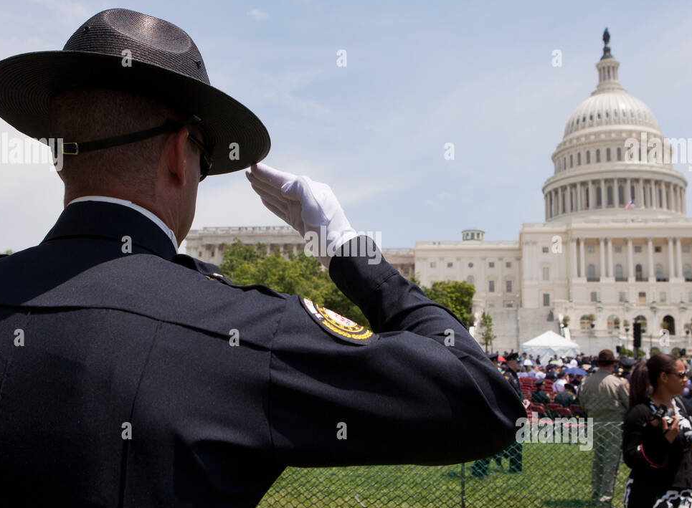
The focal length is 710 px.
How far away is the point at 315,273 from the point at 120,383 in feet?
203

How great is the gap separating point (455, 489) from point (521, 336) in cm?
6409

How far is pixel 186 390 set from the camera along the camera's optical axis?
1324 millimetres

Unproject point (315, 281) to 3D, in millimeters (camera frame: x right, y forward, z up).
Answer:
(-2559, 59039, -2273)

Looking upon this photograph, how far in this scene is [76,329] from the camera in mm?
1329

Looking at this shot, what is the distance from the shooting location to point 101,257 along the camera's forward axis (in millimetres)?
1468

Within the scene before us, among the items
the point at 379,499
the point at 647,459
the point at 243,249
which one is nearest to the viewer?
the point at 647,459

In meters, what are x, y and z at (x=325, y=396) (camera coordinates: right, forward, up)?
(-0.04, 1.33, -0.27)

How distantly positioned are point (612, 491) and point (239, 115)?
354 inches

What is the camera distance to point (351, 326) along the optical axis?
57.3 inches

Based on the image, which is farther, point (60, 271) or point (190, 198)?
point (190, 198)

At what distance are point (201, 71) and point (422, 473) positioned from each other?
827cm

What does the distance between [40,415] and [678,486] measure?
15.6 ft

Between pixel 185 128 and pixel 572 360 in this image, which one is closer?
pixel 185 128

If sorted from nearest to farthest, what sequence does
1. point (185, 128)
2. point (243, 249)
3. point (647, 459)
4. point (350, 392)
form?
point (350, 392), point (185, 128), point (647, 459), point (243, 249)

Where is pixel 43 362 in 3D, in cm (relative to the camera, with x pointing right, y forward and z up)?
(-56, 132, -20)

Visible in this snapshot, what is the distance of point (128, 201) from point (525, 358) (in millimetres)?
37855

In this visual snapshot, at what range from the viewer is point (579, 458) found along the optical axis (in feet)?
41.8

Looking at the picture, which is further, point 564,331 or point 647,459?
point 564,331

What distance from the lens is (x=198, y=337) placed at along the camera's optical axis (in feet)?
4.49

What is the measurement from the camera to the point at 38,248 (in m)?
1.53

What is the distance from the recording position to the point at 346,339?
1.36 m

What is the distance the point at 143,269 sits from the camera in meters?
1.45
